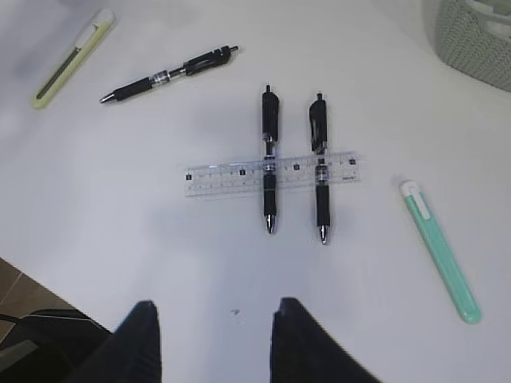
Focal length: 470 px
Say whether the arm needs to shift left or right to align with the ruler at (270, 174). right
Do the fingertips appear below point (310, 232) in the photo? yes
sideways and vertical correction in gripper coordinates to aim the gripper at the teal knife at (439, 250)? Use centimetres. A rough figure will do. right by 20; down by 12
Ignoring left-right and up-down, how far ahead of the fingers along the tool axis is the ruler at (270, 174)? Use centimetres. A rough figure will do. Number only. 31
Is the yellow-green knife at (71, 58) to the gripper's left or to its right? left
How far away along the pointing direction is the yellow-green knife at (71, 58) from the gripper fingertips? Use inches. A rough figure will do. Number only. 16
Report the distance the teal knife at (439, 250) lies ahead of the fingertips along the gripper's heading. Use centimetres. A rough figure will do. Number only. 25
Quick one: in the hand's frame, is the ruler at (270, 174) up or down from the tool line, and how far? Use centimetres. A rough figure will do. down by 7
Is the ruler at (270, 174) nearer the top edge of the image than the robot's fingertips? yes
